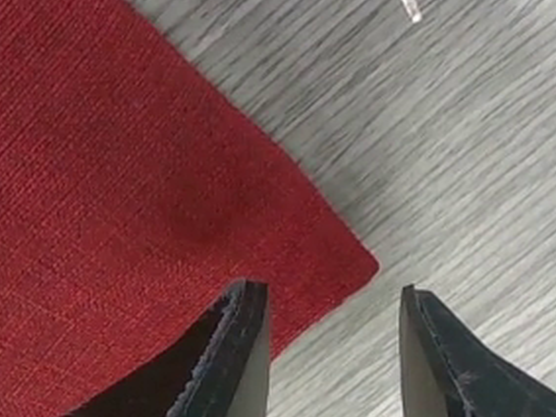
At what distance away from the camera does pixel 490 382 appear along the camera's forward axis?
9.2 cm

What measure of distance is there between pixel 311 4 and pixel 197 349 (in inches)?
2.69

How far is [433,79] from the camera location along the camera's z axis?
148 millimetres

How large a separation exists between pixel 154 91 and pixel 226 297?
4.2 cm

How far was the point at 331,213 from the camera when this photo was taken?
156 millimetres

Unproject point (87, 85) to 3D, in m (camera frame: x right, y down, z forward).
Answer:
(-0.035, -0.023, 0.146)

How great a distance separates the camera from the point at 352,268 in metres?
0.161

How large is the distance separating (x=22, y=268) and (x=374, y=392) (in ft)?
0.261

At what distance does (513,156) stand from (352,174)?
33mm

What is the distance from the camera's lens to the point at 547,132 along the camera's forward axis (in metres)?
0.152

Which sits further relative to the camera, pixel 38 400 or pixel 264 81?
pixel 38 400

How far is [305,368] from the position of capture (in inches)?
6.71

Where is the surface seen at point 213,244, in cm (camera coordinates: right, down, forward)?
(-1.3, 0.7, 15.8)

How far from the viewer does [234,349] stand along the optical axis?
10.9 cm

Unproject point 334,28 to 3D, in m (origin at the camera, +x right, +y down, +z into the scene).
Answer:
(0.011, -0.033, 0.143)

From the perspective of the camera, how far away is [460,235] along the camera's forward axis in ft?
0.524

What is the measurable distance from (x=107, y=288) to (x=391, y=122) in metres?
0.067

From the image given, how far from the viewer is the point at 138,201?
15.5cm

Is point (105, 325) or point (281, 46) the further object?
point (105, 325)

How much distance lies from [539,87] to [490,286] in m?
0.044
